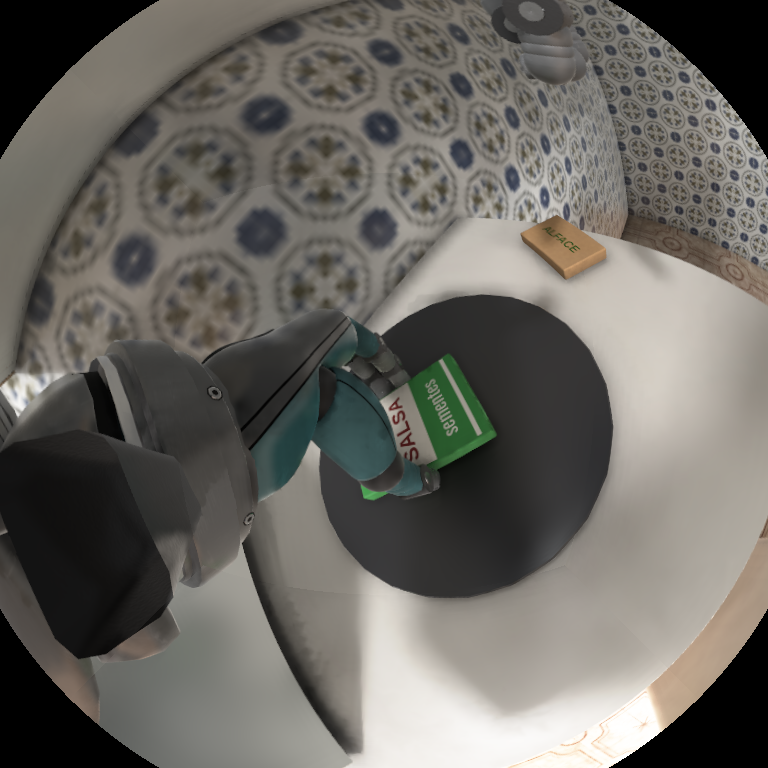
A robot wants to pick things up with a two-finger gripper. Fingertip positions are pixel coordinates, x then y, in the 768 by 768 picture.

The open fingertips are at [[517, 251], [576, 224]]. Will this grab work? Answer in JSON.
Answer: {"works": true}

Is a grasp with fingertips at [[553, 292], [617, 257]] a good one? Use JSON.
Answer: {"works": false, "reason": "slips"}

